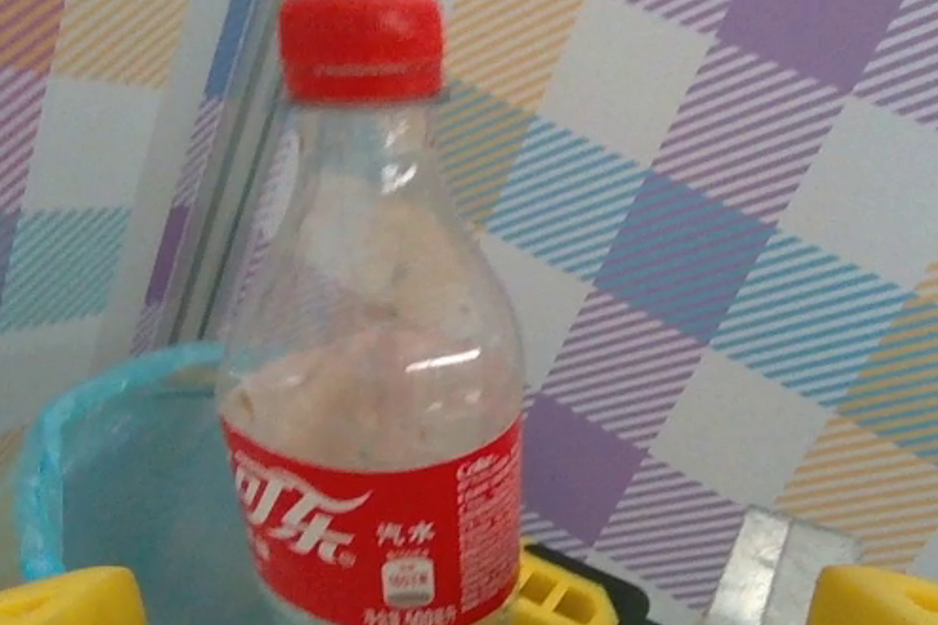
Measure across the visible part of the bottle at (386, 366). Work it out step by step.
Physical span ≈ 6.0 cm
Opposite edges: (223, 363), (521, 370)
Apparent span = √((521 − 223)² + (370 − 363)²) = 298 px
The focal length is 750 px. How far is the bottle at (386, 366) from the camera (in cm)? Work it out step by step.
Distance from the camera = focal length × physical span / apparent span = 750 × 6.0 / 298 = 15.1 cm
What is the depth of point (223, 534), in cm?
51.6
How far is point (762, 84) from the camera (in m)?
0.455
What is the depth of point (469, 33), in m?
0.518
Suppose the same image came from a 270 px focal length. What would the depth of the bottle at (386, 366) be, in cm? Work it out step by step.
Distance from the camera = focal length × physical span / apparent span = 270 × 6.0 / 298 = 5.4 cm
